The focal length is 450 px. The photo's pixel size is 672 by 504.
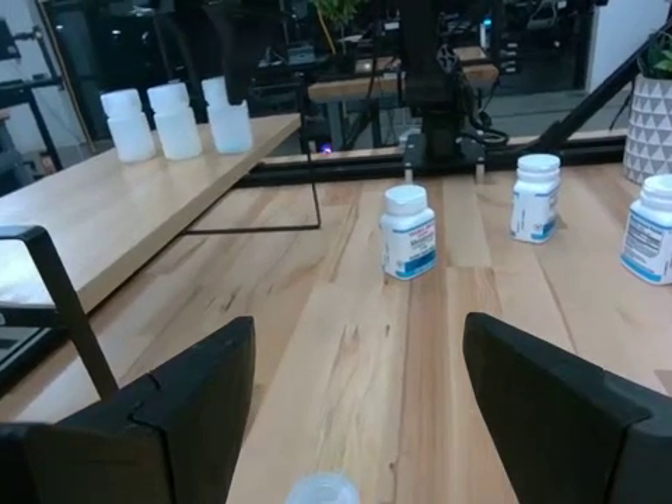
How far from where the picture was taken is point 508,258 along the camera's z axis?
46.4 cm

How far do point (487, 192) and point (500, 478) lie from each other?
0.45 metres

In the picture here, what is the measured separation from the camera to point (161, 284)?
50.8cm

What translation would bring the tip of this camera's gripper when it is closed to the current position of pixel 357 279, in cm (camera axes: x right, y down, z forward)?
(1.6, 0.8, 35.7)

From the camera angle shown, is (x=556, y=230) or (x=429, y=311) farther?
(x=556, y=230)

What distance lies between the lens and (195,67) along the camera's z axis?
1.242 ft

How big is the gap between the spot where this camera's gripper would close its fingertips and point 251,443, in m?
0.22

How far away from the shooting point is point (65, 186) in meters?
0.37

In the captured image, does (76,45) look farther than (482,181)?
Yes

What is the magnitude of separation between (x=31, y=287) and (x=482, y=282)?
14.25 inches

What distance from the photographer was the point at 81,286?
19.7 centimetres

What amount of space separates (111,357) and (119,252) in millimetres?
212

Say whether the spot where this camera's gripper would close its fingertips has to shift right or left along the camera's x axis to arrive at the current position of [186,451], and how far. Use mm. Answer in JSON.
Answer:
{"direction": "left", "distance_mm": 27}

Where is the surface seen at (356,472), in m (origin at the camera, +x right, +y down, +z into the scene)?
(0.012, 0.130, 0.265)

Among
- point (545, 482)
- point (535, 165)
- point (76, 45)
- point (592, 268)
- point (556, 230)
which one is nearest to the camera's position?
point (545, 482)

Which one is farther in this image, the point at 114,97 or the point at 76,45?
the point at 76,45

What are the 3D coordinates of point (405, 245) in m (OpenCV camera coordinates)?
(0.066, -0.006, 0.439)

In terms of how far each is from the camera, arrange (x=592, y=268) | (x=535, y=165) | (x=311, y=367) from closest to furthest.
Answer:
(x=311, y=367) < (x=592, y=268) < (x=535, y=165)

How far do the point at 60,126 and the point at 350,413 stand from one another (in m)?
3.93

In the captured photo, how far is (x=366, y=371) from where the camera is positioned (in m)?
0.34

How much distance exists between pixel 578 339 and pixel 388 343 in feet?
0.47

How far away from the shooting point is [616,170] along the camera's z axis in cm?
64.5

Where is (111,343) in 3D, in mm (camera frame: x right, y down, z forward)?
(-211, 86, 414)

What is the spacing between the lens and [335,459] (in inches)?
10.81

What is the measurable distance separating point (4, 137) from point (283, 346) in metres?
3.79

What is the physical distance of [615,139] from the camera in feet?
2.28

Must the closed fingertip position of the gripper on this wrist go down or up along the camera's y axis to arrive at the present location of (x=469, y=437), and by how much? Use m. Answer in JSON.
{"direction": "down", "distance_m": 0.093}
